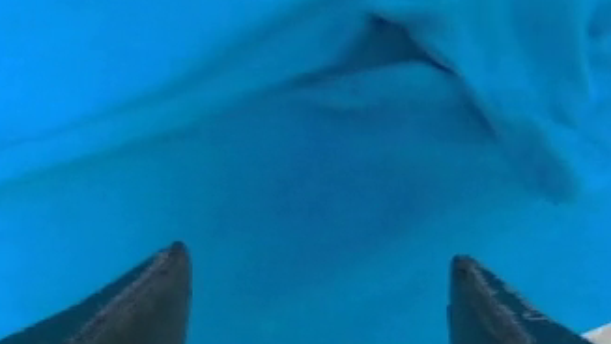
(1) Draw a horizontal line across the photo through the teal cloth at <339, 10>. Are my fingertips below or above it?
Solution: below
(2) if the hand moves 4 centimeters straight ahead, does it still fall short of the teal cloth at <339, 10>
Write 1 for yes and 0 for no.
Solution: 1
